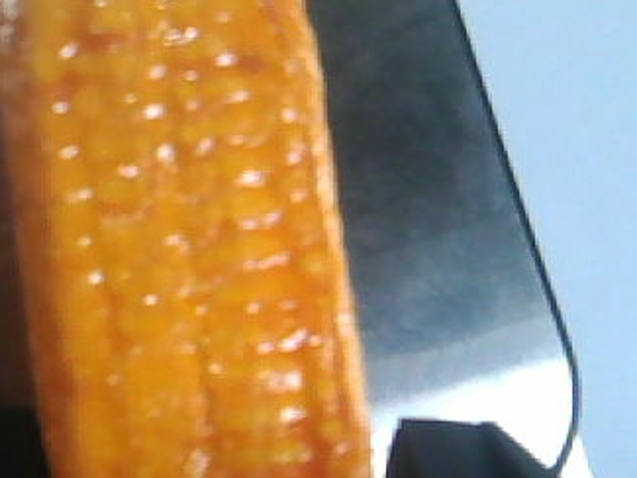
the point at <14, 285> range from camera:
12.9 centimeters
farther-by the point at <632, 159> vs the point at <249, 369>:
14.3 centimeters
line length the point at <14, 285> to the point at <608, 253>:
14.8 centimeters
the point at <608, 253> depth from viewpoint:
23.1 centimeters
